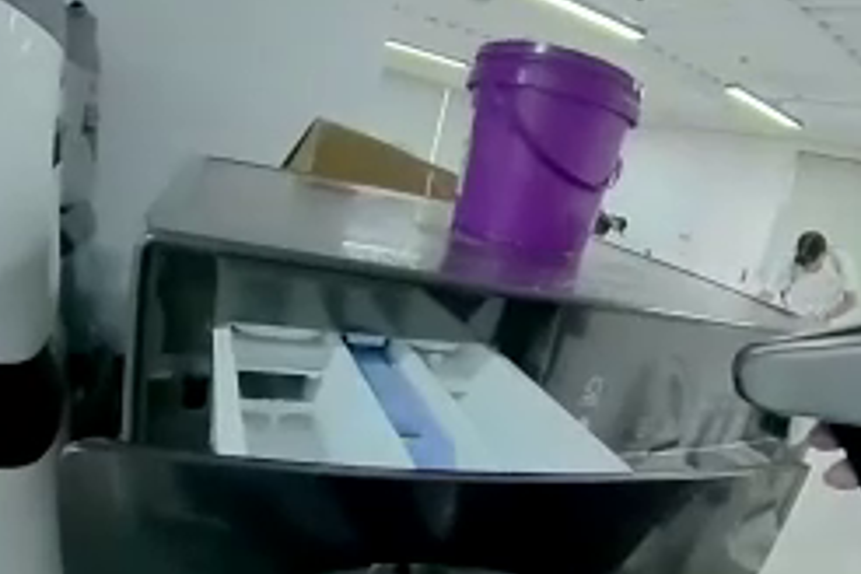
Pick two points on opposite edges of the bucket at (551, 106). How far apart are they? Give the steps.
Physical size ≈ 13.4 cm
Edge pixels: (473, 129), (613, 175)
Size in pixels = √((613 − 473)² + (175 − 129)²) = 147 px
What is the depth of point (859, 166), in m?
4.614
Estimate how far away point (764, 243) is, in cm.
556.7
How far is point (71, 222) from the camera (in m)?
1.054
